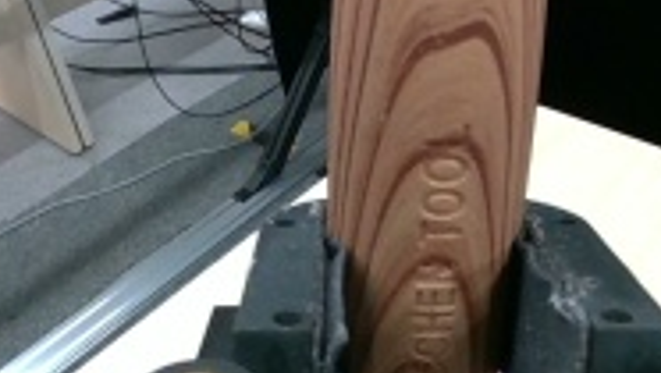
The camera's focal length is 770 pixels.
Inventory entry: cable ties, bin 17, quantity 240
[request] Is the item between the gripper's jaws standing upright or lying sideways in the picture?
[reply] It appears upright in the picture.
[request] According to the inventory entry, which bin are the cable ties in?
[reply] Bin 17
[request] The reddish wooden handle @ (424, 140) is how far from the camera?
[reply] That's 0.3 feet.
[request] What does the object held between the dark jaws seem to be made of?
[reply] Wood, by its visible grain
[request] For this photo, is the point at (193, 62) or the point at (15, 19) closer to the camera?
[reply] The point at (15, 19), it seems.
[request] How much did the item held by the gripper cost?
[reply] The photo can't show its price
